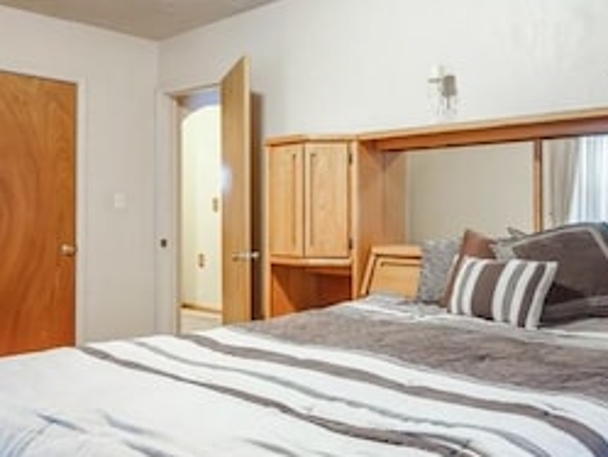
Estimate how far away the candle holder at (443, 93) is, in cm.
333.2
